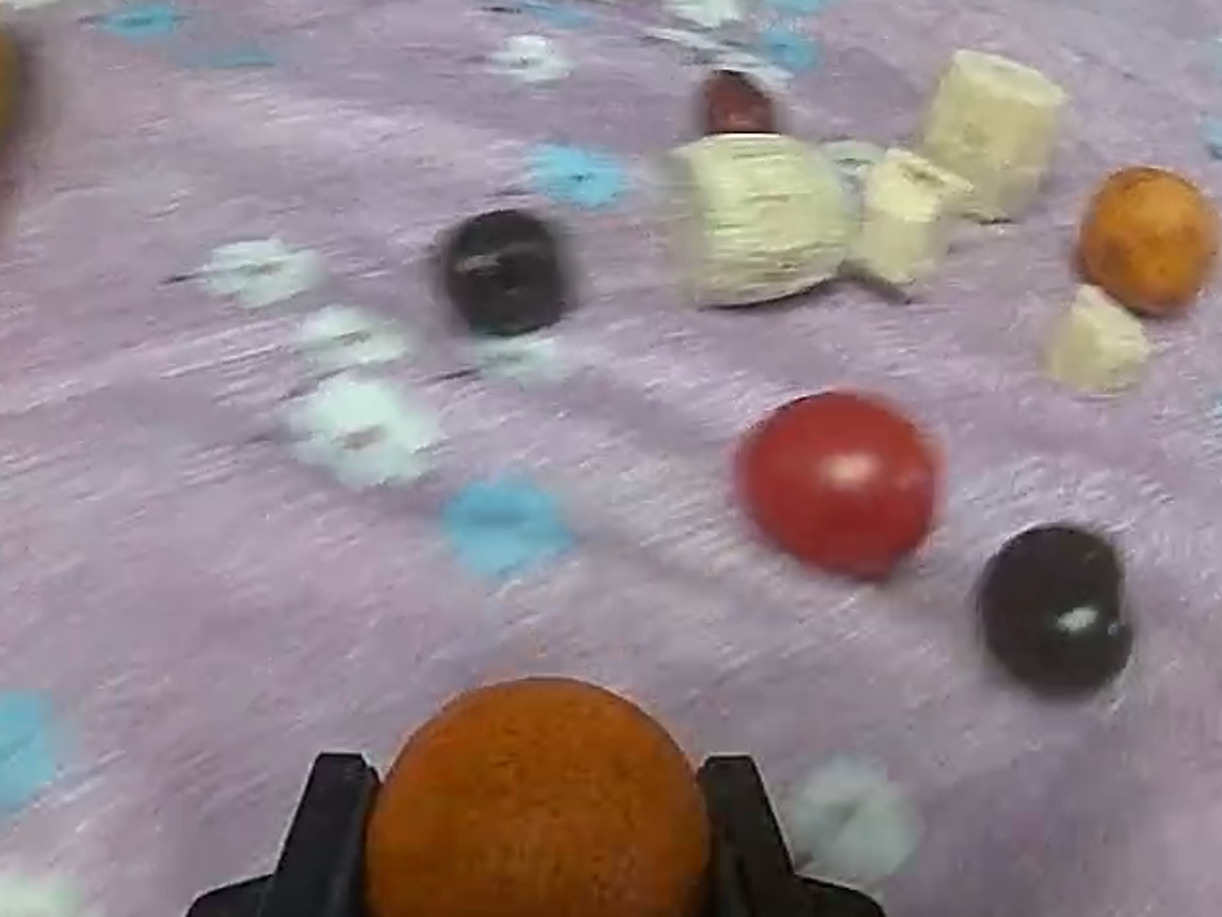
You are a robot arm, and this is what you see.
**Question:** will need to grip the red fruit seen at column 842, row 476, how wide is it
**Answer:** Probably around 3.1 cm.

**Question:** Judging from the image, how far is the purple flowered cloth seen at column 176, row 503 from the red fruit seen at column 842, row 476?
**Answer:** I get 10.4 cm.

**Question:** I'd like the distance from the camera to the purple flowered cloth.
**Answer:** Roughly 18.6 cm.

